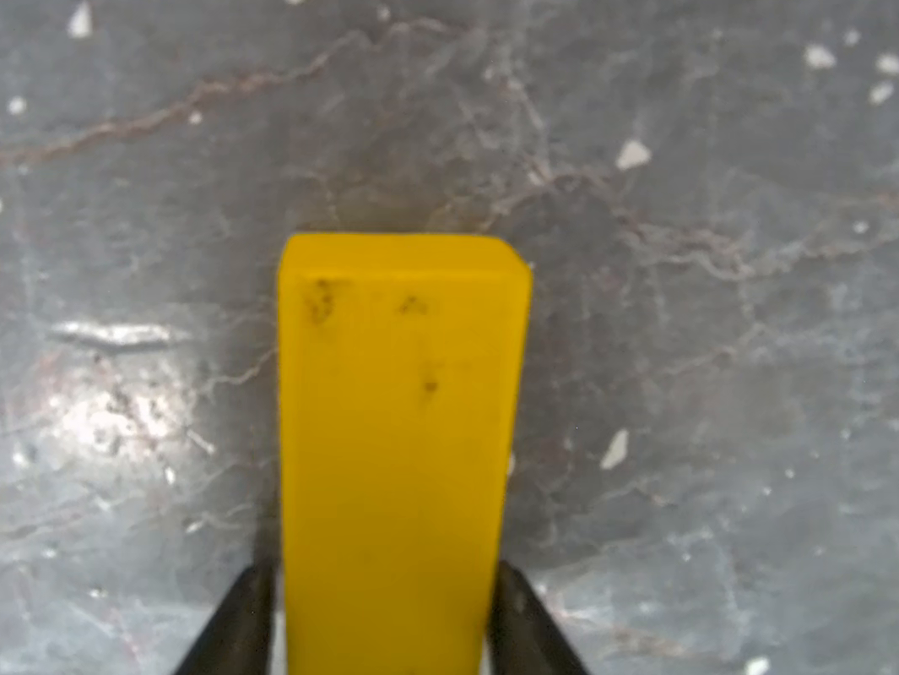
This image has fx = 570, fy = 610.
the short yellow block located at column 398, row 447 up/down offset (gripper frame): 0.037 metres up
